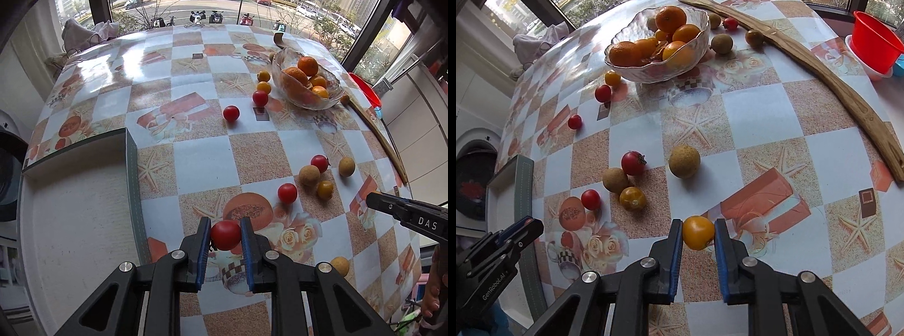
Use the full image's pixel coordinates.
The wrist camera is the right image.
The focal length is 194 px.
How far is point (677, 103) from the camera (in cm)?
19.3
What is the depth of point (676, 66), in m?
0.17
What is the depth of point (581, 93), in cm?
24.3
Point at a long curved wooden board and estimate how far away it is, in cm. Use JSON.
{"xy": [828, 72], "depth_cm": 15.0}
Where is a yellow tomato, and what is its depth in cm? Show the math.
Pixel: (698, 232)
Edges: (698, 215), (698, 250)
Size in pixels = 250 - 215 = 35 px
Real size: about 2.1 cm
Distance = focal length * real size / size in pixels = 194 * 2.1 / 35 = 11.6 cm
